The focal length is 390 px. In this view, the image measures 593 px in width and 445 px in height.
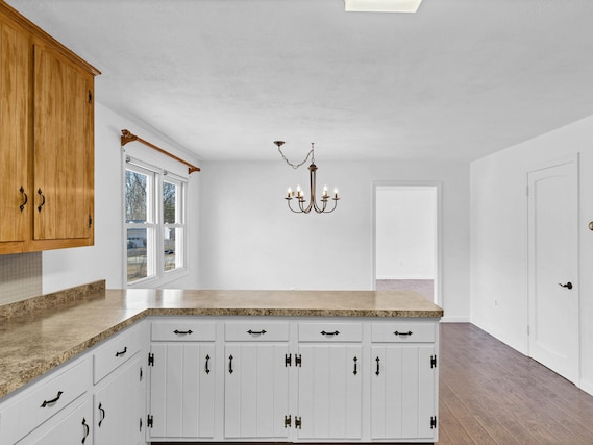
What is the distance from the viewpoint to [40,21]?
1901mm

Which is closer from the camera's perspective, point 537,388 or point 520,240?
point 537,388

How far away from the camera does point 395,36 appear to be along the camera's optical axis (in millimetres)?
1961

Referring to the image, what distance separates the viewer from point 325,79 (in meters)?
2.56

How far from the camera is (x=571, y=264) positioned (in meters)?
3.54

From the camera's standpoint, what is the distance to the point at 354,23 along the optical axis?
6.03 feet

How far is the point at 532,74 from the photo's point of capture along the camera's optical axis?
242cm

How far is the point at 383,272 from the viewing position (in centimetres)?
1012

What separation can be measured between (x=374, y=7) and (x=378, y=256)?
8.96m

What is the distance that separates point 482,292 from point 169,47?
16.6ft

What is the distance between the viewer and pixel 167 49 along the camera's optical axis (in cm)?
216

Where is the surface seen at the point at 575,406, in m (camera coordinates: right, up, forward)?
(2.25, -1.49, 3.06)

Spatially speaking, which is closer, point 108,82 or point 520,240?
point 108,82

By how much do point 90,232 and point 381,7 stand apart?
6.77 ft

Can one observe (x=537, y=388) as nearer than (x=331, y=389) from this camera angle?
No

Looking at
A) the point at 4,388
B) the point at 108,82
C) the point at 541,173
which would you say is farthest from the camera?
the point at 541,173

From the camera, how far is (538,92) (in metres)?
2.75

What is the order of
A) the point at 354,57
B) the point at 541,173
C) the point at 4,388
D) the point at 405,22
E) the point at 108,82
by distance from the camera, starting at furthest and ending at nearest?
the point at 541,173, the point at 108,82, the point at 354,57, the point at 405,22, the point at 4,388

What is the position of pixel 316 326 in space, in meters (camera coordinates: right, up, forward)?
(0.12, -0.64, 2.38)

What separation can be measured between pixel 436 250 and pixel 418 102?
3.27 m

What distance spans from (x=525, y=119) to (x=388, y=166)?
8.15 feet

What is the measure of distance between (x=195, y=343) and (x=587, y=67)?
292cm

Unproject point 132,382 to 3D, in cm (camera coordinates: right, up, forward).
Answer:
(-92, -90, 222)
